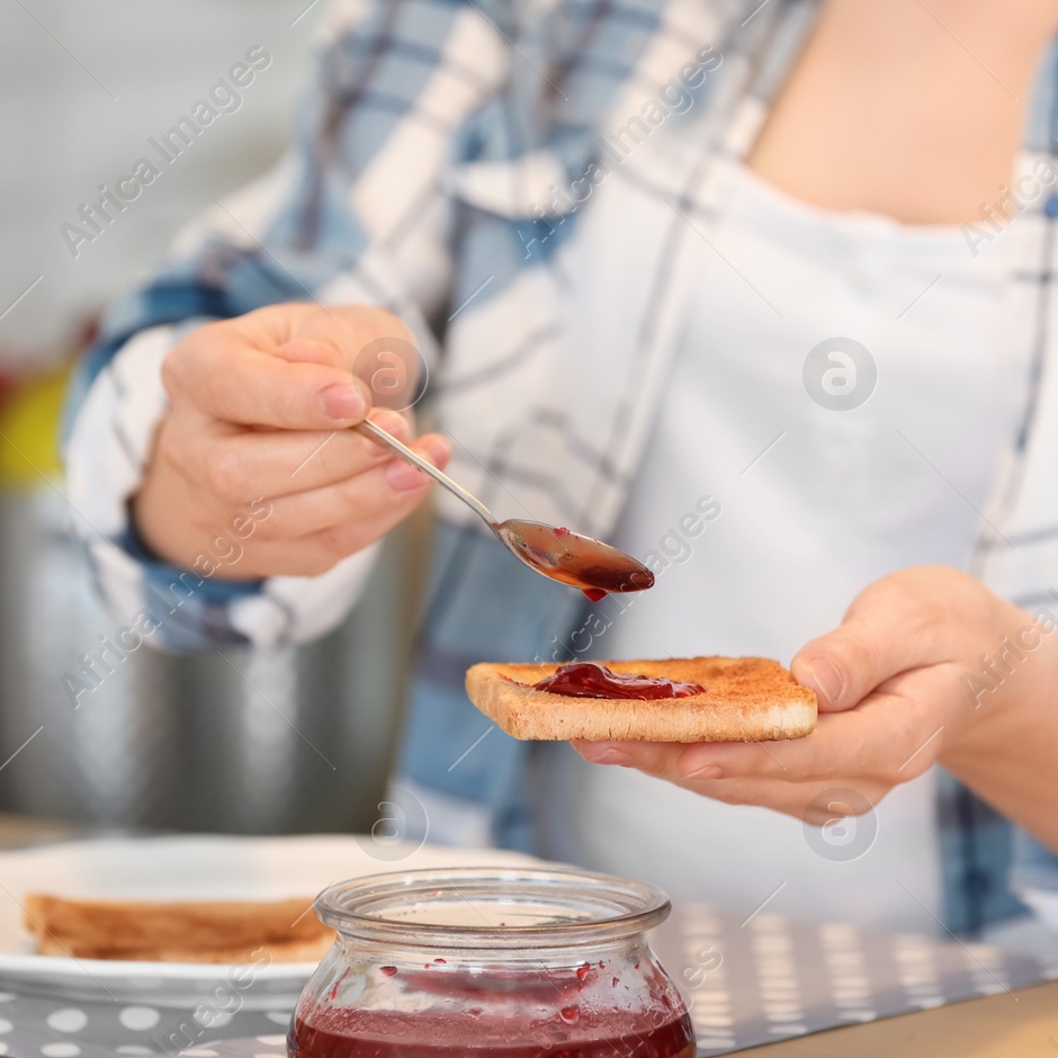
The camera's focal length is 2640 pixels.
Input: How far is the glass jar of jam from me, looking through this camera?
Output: Roughly 68.2 centimeters
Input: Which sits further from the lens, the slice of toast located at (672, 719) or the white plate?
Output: The white plate
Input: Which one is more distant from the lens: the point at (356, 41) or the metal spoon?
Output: The point at (356, 41)
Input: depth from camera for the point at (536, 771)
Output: Roughly 110.9 centimeters
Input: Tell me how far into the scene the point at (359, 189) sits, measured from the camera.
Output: Roughly 108.2 centimeters
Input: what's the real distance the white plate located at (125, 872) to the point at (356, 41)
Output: Roughly 39.2 centimeters
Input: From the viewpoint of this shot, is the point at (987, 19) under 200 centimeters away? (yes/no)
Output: Yes
